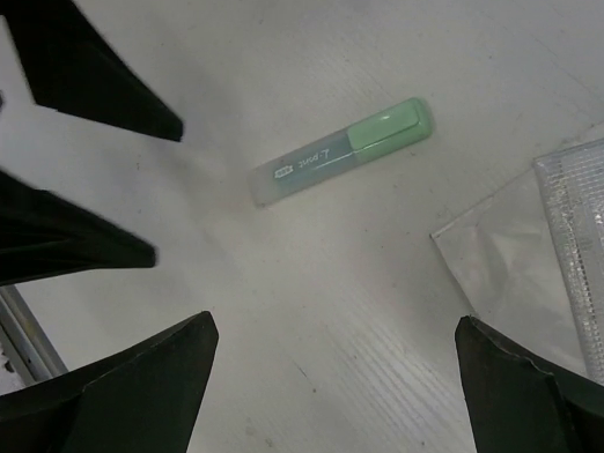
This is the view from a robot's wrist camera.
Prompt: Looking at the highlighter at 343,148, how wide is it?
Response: 1 inch.

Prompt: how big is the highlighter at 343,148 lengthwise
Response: 5 inches.

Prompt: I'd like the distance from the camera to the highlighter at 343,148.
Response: 10 inches.

